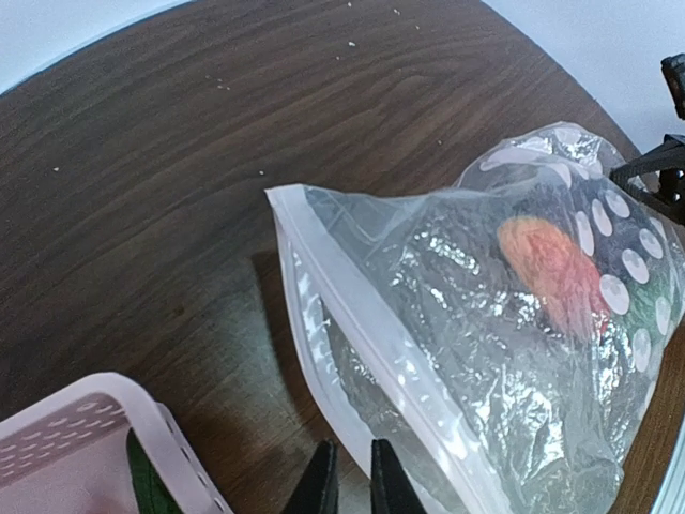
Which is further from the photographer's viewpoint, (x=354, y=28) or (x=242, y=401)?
(x=354, y=28)

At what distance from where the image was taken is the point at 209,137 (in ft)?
0.756

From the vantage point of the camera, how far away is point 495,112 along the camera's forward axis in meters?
0.324

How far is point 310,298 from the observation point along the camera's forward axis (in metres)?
0.165

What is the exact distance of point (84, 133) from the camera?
0.676 feet

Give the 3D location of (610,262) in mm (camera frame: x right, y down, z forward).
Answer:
(165, -3, 189)

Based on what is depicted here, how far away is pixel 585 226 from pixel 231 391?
9.24 inches

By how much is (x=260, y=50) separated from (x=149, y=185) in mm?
164

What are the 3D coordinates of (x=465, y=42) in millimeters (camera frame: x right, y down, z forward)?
(139, -277, 369)

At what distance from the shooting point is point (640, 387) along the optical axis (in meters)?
0.166

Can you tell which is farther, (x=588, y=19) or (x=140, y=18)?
(x=588, y=19)

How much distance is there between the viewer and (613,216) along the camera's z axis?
20.8 cm

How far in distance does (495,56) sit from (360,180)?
0.298 meters

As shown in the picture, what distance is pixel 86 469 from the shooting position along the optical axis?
137 mm

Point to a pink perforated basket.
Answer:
(75, 428)

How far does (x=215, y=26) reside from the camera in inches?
10.88

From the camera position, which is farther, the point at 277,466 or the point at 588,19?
the point at 588,19

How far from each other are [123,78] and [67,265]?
16.7 cm
